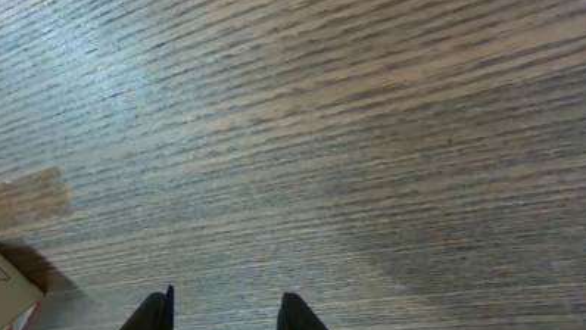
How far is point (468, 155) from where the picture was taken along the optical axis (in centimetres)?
12.2

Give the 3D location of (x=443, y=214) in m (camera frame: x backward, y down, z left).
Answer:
(-0.127, 0.012, -0.037)

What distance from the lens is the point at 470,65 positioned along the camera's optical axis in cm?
11.6

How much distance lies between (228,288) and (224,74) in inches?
2.57

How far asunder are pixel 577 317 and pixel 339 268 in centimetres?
5.7

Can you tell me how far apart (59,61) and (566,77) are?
135mm

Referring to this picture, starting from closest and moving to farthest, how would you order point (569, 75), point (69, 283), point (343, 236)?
point (569, 75) → point (343, 236) → point (69, 283)

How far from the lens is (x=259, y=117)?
0.130m

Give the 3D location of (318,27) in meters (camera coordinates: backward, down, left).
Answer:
(-0.120, -0.035, -0.006)

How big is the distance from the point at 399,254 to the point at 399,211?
0.039 ft

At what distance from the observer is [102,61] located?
0.445 feet

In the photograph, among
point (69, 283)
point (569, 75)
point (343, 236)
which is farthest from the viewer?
point (69, 283)

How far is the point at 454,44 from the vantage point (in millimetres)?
115

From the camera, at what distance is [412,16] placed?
0.378ft

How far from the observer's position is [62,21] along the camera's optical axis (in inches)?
5.31

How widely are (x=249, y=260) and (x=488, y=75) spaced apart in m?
0.080

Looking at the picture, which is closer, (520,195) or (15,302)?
(520,195)

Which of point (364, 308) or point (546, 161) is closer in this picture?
point (546, 161)

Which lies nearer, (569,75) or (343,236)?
(569,75)

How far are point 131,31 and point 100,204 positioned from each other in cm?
5.7

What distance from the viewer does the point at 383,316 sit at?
13.9 cm

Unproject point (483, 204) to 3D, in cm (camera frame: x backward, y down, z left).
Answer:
(-12.4, 0.9, -4.6)

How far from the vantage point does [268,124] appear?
13.0 cm
